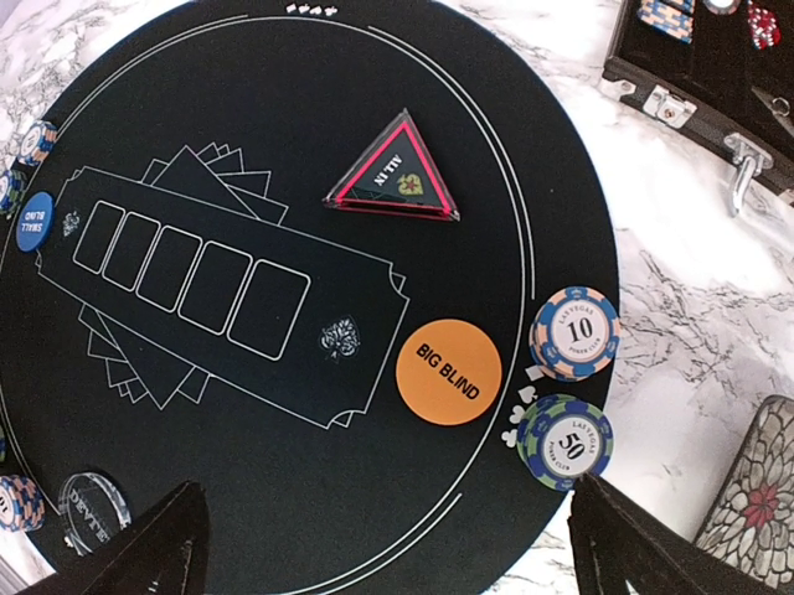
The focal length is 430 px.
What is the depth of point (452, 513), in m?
0.18
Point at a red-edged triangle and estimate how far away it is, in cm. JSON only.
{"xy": [395, 179], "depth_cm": 21.4}
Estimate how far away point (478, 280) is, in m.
0.20
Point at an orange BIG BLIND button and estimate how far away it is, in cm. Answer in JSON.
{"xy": [448, 362], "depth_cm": 19.4}
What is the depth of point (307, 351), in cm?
20.7
